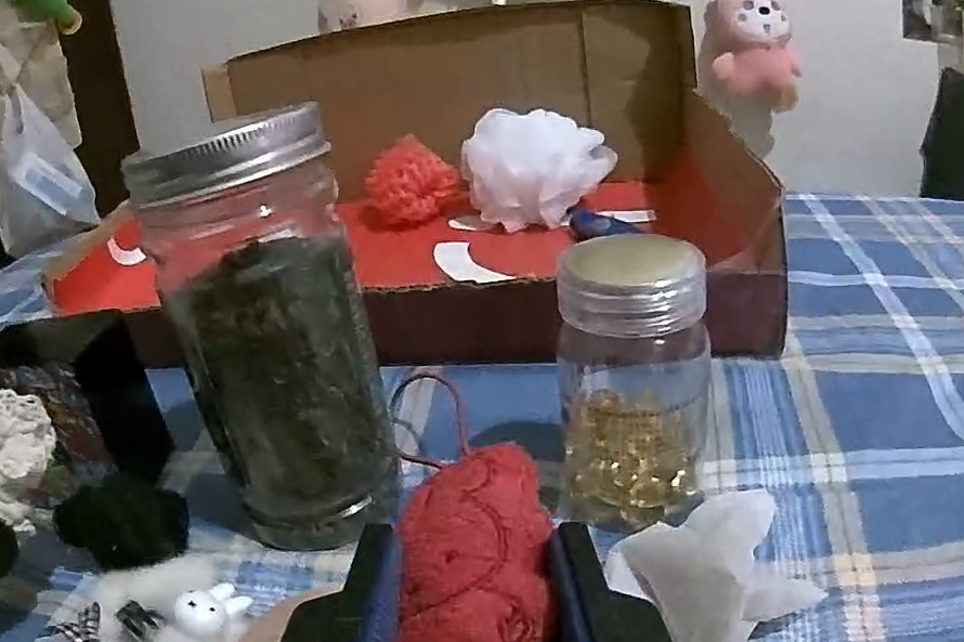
quick depth q: does the box at pixel <611, 66> need to go farther from the cam or closer to the cam to get to the tall jar at pixel <244, 237>?

closer

Where the tall jar at pixel <244, 237> is the reference, is the box at pixel <611, 66> right or left of it in the photo?

right

From this view, does the tall jar at pixel <244, 237> appear wider than 2 cm?

yes

quick depth q: does the red knitted ball at pixel <478, 599> need to go farther from the cam or closer to the cam to get to the box at pixel <611, 66>?

farther

To bring the box at pixel <611, 66> over to the tall jar at pixel <244, 237>, does the robot need to move it down or up in the image?

down

In the camera image, is the red knitted ball at pixel <478, 599> up or down from the tall jar at pixel <244, 237>?

down

I need the tall jar at pixel <244, 237> at the red knitted ball at pixel <478, 599>. Do I move it left or right in the picture?

right

